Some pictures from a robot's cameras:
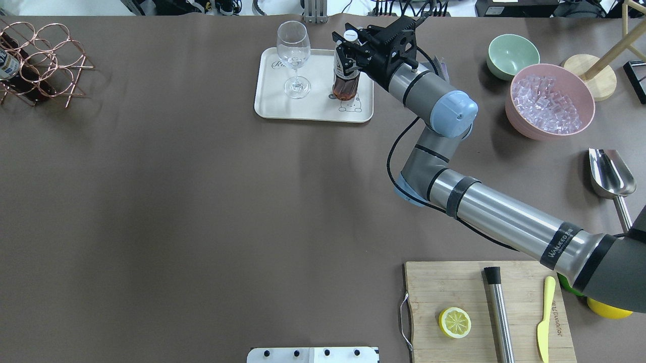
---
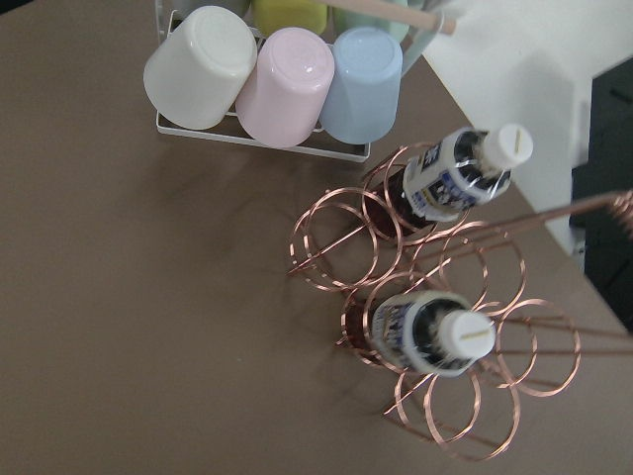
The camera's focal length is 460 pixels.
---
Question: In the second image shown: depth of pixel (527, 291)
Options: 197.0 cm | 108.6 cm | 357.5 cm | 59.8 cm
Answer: 59.8 cm

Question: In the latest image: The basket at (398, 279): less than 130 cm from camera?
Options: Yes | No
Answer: Yes

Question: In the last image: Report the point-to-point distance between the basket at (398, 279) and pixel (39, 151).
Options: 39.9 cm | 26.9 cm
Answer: 39.9 cm

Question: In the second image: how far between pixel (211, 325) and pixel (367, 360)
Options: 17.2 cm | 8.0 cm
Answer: 17.2 cm

